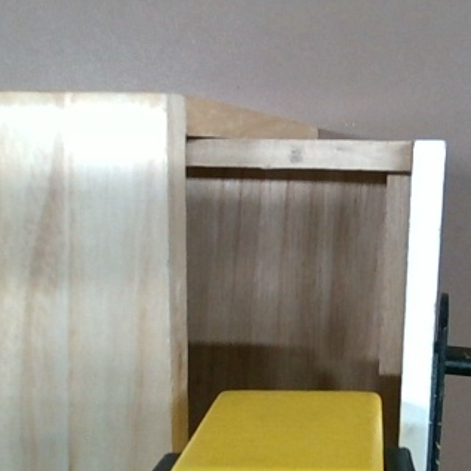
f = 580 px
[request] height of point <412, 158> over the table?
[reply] 18.4 cm.
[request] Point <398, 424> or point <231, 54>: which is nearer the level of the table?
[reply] Point <231, 54>.
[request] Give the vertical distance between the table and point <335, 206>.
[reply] 14.7 cm.
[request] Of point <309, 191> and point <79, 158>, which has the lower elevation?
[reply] Point <309, 191>.
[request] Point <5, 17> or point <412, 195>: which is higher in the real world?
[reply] Point <412, 195>.
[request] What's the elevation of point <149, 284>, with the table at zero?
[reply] 19.8 cm.
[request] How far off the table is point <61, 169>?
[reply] 20.0 cm.
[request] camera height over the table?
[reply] 35.5 cm.
